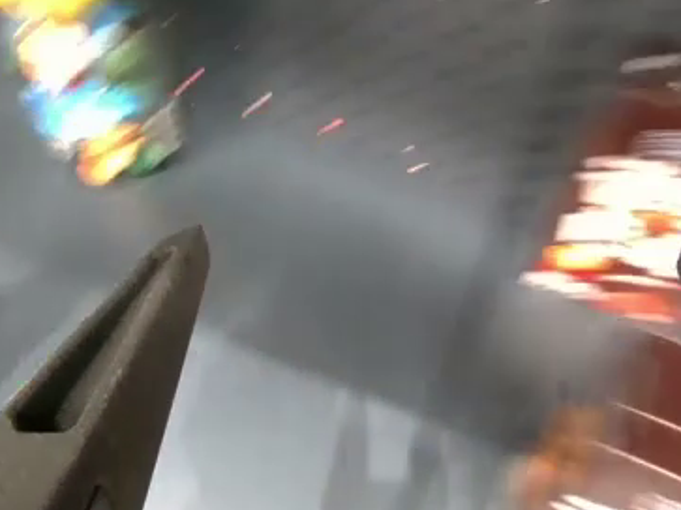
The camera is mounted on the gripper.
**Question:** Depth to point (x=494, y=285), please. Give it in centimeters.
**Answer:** About 38.7cm

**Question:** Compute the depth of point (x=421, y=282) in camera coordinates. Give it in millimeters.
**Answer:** About 386mm

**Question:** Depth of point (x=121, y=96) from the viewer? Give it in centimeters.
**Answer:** About 36.9cm

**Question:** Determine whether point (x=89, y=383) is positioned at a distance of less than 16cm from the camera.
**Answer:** Yep

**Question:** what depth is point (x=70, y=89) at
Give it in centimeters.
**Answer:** About 35.7cm

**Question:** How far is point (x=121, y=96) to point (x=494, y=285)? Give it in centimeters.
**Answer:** About 25.1cm

